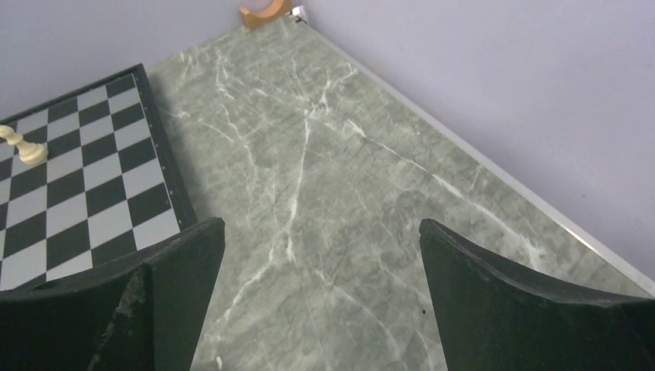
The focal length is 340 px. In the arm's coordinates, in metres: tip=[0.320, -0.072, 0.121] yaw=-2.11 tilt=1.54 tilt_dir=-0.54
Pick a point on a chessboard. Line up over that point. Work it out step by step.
Chessboard: at (96, 204)
Where the gripper would land: (352, 308)
Gap right in the picture ≈ -0.227 m
Gap up in the picture ≈ 0.096 m
Picture right, in the arm's axes = (cos(yaw), sin(yaw)) = (cos(-2.11), sin(-2.11)) = (-0.513, -0.858)
Picture up, in the arm's axes = (-sin(yaw), cos(yaw)) = (0.858, -0.513)
Move = gap right * picture right + gap up * picture up = -0.227 * (-0.513, -0.858) + 0.096 * (0.858, -0.513) = (0.199, 0.146) m
Goal = tip + move = (0.320, -0.072) + (0.199, 0.146) = (0.519, 0.074) m
Distance to move = sqrt(0.199^2 + 0.146^2) = 0.247 m
Already lined up (within 0.02 m)? 0.247 >= 0.02, so no
